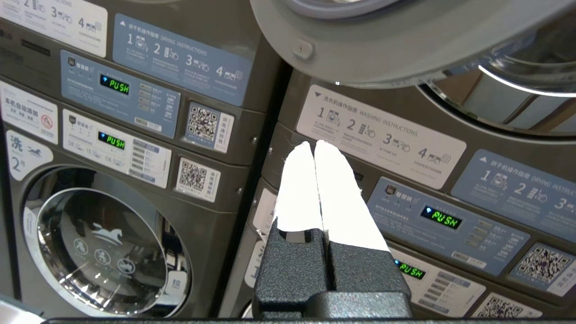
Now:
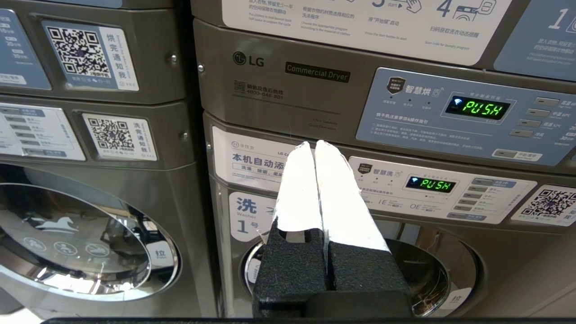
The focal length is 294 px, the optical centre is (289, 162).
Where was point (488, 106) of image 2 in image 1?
[448, 218]
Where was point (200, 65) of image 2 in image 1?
[271, 148]
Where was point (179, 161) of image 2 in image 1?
[227, 208]
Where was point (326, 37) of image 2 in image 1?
[353, 152]
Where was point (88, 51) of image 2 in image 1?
[207, 123]
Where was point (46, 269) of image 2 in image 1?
[70, 276]
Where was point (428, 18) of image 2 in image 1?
[413, 156]
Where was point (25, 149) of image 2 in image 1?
[131, 170]
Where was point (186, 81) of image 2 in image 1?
[255, 155]
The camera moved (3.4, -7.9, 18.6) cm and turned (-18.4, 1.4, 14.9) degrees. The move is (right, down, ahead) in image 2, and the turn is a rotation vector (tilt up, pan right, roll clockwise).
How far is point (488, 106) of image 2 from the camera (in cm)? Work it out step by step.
Same point in image 1: (448, 218)
Lens distortion: small
Without the rotation = (448, 218) rotated by (18.4, -1.4, -14.9) degrees = (438, 82)
Disparity in x = 438 − 488 = -50 px
Pixels from centre = 438 − 289 = 149 px
Depth = (focal length × move right − pixels from centre × move ahead) / disparity = (294 × 3.4 − 149 × 18.6) / (-50) = (999.6 − 2771.4) / (-50) = -1771.8 / (-50) = 35.4 cm
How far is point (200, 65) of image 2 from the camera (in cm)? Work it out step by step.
Same point in image 1: (271, 148)
Lens distortion: small
Without the rotation = (271, 148) rotated by (18.4, -1.4, -14.9) degrees = (246, 56)
Disparity in x = 246 − 200 = 46 px
Pixels from centre = 246 − 289 = -43 px
Depth = (focal length × move right − pixels from centre × move ahead) / disparity = (294 × 3.4 − (-43) × 18.6) / 46 = (999.6 − (-799.8)) / 46 = 1799.4 / 46 = 39.1 cm
